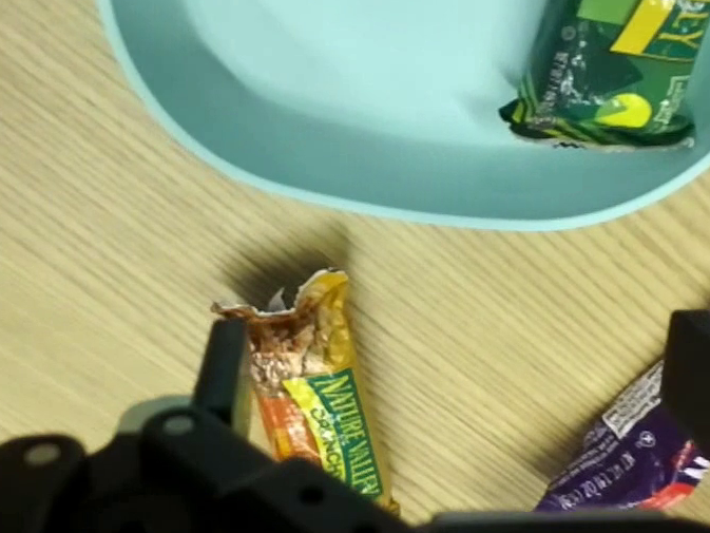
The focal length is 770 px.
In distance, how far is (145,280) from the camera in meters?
0.28

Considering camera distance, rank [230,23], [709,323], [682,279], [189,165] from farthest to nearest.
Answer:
[682,279] → [189,165] → [230,23] → [709,323]

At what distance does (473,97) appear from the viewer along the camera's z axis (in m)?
0.24

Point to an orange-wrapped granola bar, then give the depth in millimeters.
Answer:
[322,405], 272 millimeters

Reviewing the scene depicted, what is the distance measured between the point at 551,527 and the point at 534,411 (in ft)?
0.73

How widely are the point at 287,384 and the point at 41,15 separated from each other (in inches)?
5.62

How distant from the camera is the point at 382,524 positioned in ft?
0.28

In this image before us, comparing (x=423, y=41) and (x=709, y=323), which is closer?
(x=709, y=323)

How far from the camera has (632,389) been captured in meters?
0.30

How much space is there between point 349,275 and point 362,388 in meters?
0.04

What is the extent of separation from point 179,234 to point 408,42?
4.01 inches

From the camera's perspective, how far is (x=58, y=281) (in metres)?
0.28

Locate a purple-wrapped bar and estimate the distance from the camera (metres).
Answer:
[629,452], 0.292 metres

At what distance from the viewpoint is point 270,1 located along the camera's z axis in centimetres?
22.5

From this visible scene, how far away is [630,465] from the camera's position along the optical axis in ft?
0.95

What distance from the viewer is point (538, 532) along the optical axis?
0.304ft

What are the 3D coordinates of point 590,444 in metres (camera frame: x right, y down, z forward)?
(0.091, 0.069, 0.306)

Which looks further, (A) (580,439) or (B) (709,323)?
(A) (580,439)

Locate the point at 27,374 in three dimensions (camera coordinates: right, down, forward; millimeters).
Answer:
(-129, 42, 298)
